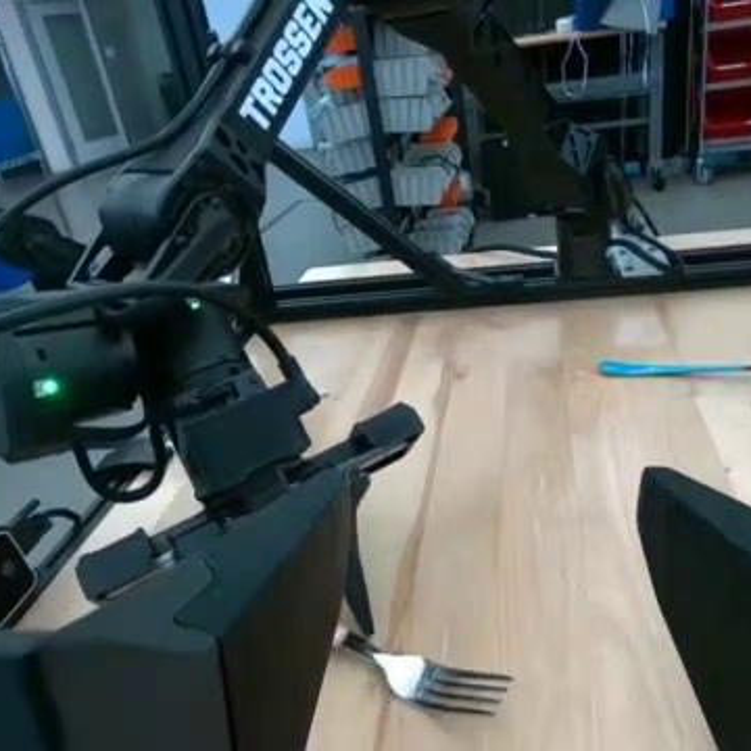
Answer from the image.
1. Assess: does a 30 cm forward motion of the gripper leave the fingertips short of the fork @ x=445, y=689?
no
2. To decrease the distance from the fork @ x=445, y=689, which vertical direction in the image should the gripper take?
down
